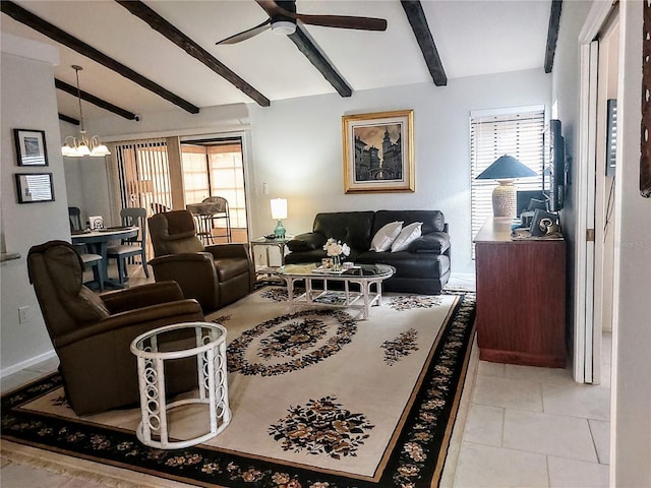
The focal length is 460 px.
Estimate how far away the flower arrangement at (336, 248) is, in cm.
445.3
